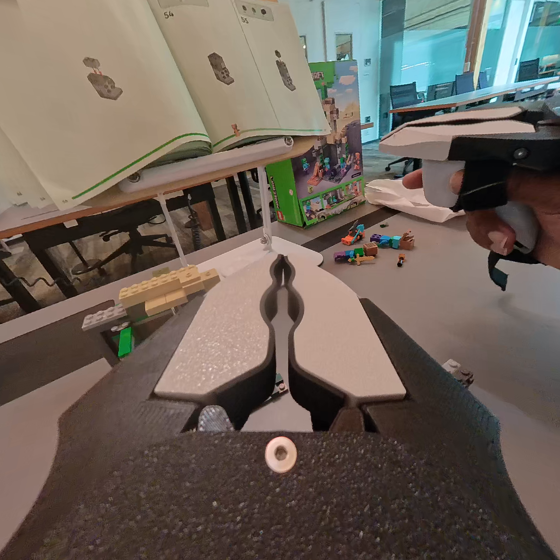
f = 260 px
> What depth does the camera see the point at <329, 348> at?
It's 3.0 inches away.
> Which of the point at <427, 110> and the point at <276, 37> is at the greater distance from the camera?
Farther: the point at <427, 110>
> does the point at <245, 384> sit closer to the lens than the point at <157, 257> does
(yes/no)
yes
